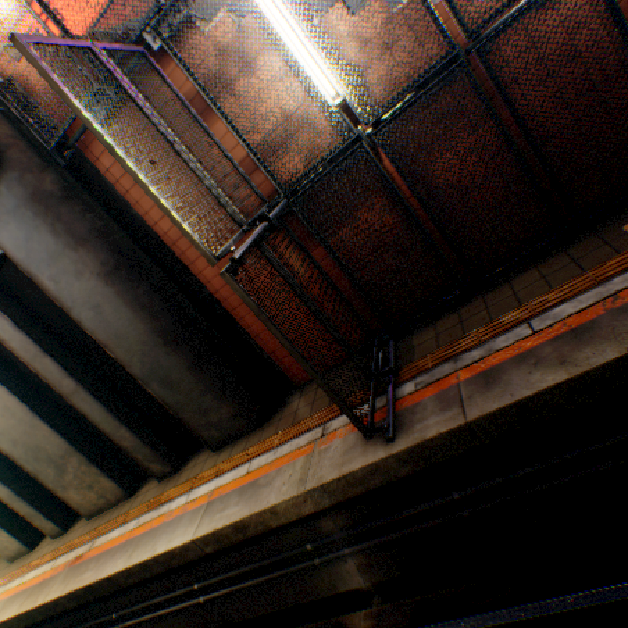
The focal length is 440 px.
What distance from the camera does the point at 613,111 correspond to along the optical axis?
16.3 ft

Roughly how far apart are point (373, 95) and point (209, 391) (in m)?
4.76

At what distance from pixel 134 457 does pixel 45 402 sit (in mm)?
2009

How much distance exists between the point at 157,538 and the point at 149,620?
1.39 meters

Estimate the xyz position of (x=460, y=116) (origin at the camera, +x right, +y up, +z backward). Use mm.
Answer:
(1596, 2163, -4979)

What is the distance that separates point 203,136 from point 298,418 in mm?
4093

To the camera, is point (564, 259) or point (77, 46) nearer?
point (77, 46)

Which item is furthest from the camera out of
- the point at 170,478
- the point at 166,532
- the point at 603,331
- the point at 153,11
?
the point at 170,478

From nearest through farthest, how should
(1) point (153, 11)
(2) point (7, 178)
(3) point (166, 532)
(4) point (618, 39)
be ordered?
1. (4) point (618, 39)
2. (1) point (153, 11)
3. (2) point (7, 178)
4. (3) point (166, 532)

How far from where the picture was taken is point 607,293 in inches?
170

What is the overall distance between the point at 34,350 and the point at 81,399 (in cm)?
112

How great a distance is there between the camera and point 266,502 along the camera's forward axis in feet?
17.5

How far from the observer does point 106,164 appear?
615 cm

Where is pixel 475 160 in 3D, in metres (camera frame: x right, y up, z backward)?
(1.92, 1.82, -5.40)

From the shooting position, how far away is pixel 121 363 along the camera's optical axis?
23.1 feet

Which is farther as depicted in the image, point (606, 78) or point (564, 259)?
point (564, 259)

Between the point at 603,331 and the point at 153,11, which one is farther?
the point at 153,11

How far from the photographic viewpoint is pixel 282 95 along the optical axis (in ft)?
17.7

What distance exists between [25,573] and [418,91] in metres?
11.7

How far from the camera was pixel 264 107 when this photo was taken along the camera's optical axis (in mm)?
5497

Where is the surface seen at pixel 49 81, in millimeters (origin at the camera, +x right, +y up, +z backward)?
(-2150, 1886, -3580)

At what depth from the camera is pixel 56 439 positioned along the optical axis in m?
8.20

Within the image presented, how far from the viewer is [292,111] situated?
547cm
